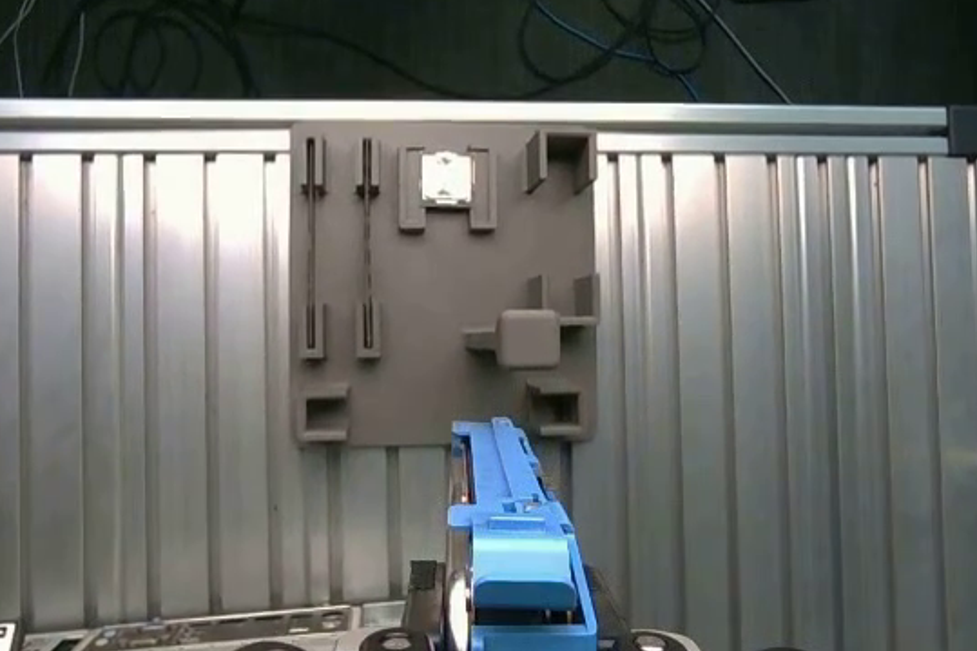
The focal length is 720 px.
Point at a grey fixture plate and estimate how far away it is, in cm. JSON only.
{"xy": [448, 265], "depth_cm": 48.3}
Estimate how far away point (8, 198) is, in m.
0.469
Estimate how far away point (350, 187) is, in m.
0.476
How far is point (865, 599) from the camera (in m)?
0.507
